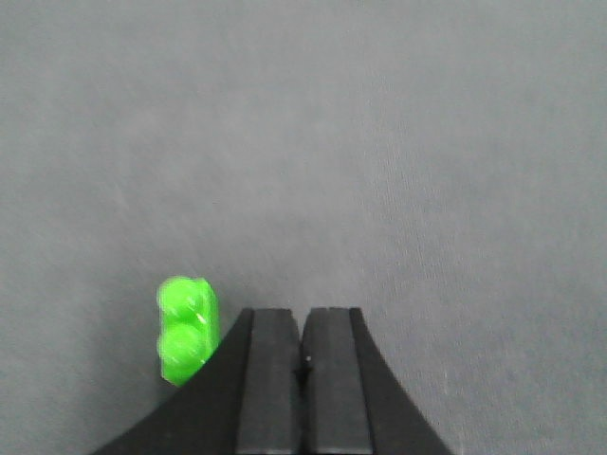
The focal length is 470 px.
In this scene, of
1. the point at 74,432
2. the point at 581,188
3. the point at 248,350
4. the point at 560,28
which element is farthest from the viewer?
the point at 560,28

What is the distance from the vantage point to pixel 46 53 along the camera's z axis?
0.486 m

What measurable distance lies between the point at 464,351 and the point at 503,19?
364 mm

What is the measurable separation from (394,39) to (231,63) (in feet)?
0.560

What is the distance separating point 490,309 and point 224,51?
0.347 m

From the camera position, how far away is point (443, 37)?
49.5cm

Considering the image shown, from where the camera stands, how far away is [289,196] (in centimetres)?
40.0

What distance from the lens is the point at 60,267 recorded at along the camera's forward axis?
0.375 m

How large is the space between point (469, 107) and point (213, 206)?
0.845 ft

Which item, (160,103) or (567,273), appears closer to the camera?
(567,273)

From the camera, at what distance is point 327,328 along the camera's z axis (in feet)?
0.331

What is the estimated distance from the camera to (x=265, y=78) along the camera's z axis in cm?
46.4

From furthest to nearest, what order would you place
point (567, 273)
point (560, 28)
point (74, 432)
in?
point (560, 28)
point (567, 273)
point (74, 432)

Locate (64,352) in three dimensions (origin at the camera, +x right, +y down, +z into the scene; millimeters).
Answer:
(-166, 106, 344)

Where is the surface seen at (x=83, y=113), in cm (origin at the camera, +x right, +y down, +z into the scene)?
(-19.8, -8.9, 44.7)

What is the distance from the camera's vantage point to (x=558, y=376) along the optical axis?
33.4 cm

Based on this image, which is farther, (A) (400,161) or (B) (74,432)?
(A) (400,161)

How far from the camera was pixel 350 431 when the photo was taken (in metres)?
0.074

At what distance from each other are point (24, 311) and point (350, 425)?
358 mm

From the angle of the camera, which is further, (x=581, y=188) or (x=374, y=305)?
(x=581, y=188)

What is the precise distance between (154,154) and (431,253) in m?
0.254

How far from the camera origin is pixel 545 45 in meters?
0.489

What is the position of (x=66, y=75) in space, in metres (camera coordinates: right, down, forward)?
(-0.225, -0.131, 0.471)
